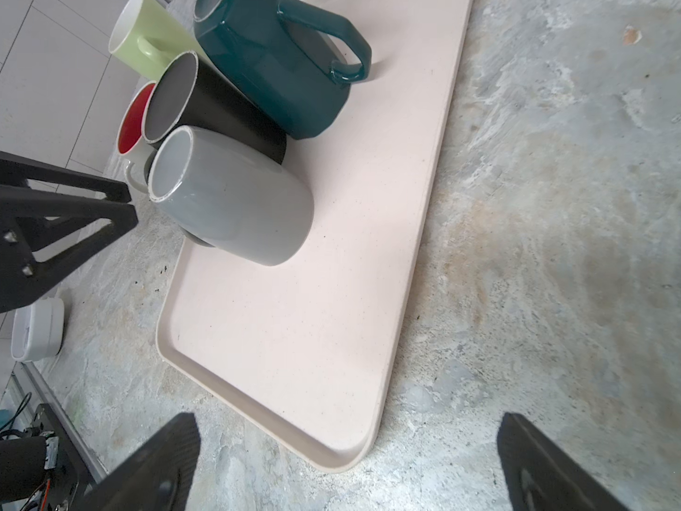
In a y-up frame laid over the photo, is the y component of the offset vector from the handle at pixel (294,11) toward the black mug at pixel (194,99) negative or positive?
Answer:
Negative
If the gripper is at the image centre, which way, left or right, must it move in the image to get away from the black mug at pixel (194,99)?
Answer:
Right
